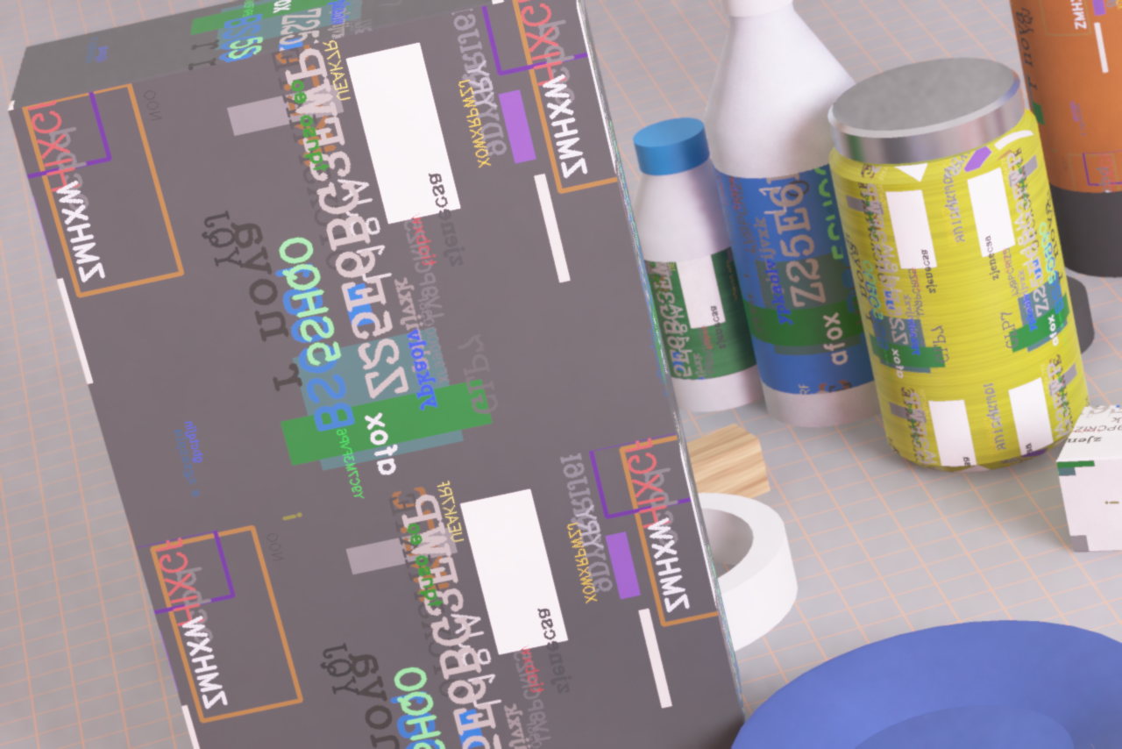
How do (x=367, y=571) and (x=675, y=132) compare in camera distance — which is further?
(x=675, y=132)

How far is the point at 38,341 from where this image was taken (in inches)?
79.18

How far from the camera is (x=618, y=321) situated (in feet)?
4.68

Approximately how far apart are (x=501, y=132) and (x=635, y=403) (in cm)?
10.8

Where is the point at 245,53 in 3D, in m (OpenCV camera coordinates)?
(-0.104, -0.105, 1.388)

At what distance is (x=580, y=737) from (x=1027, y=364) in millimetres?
264

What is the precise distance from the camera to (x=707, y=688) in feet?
4.87

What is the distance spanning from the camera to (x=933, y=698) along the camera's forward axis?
148.7 cm

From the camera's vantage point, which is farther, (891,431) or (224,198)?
(891,431)

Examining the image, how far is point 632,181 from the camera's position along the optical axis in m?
2.03

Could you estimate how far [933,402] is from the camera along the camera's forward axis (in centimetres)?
164.5

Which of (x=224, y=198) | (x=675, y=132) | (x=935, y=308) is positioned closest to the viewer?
(x=224, y=198)

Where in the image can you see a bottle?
(692, 269)

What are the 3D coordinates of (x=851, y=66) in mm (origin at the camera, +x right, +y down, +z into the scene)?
(145, -154, 2109)

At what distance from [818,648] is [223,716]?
8.89 inches

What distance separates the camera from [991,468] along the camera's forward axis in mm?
1657

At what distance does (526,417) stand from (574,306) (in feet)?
0.14

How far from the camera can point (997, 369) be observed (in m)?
1.64
